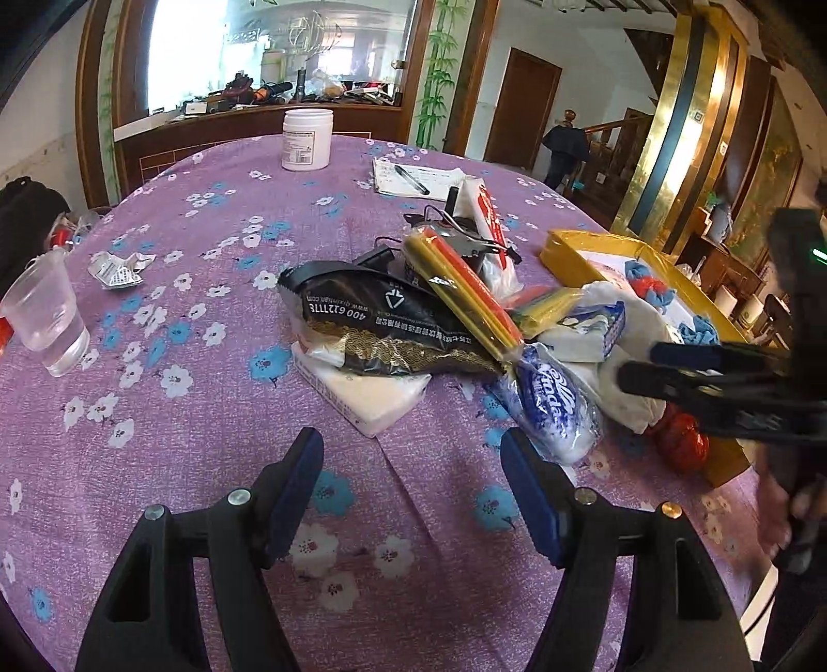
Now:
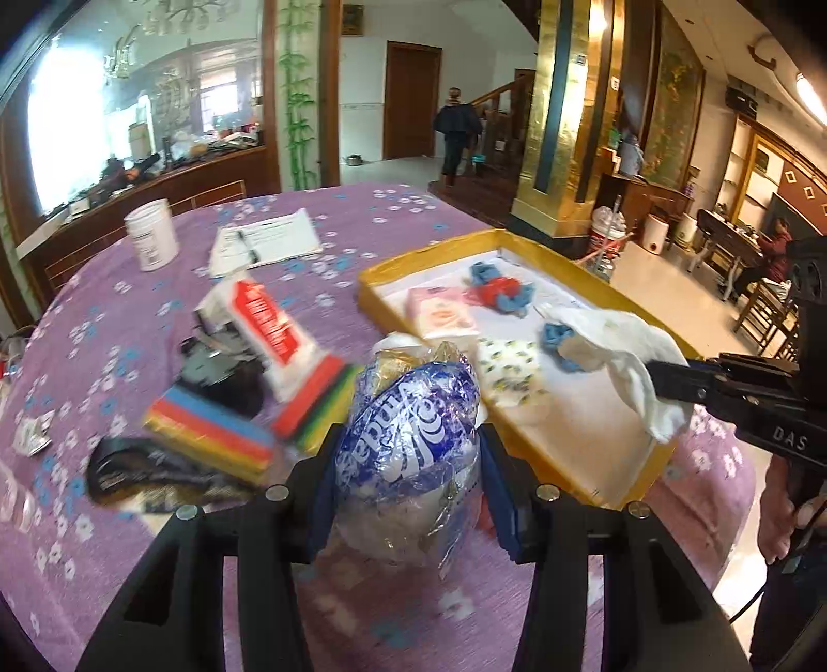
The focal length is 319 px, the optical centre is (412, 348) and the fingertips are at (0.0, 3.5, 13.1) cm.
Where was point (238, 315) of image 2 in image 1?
[480, 212]
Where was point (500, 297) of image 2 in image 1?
[649, 292]
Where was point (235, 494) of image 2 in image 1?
[481, 363]
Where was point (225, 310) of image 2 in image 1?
[467, 203]
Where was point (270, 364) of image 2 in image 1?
[494, 267]
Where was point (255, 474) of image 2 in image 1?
[501, 349]
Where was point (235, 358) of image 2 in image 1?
[481, 244]
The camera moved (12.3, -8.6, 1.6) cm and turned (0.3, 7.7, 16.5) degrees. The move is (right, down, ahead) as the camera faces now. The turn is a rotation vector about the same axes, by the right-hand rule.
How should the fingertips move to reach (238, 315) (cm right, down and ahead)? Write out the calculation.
In image 1: (480, 212)
Lens distortion: too large to triangulate
Depth ≈ 21.7 cm
Right of the camera ≈ -13.4 cm
Down from the camera ≈ -2.5 cm
Offset = (right, down, depth) - fingertips = (-13.4, -2.5, 21.7) - (0.0, 3.5, 13.1) = (-13.4, -6.0, 8.6) cm
Between the fingers? no
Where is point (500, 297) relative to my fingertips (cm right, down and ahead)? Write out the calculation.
In image 1: (649, 292)
Lens distortion: too large to triangulate
Depth ≈ 32.4 cm
Right of the camera ≈ 9.2 cm
Down from the camera ≈ -5.3 cm
Offset = (right, down, depth) - fingertips = (9.2, -5.3, 32.4) - (0.0, 3.5, 13.1) = (9.2, -8.8, 19.3) cm
Between the fingers? no
